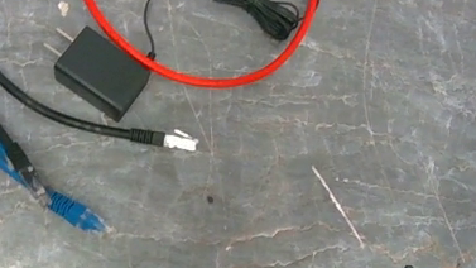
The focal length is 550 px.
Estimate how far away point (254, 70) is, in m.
0.393
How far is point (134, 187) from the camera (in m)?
0.357
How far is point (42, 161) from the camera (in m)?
0.342
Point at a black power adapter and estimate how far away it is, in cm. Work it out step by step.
Position in the image: (96, 68)
Edge pixels: (67, 49), (135, 99)
Span in pixels = √((135 - 67)² + (99 - 49)²) = 84 px
Actual span ≈ 5.0 cm
Distance = focal length · actual span / span in pixels = 550 · 5.0 / 84 = 32.7 cm
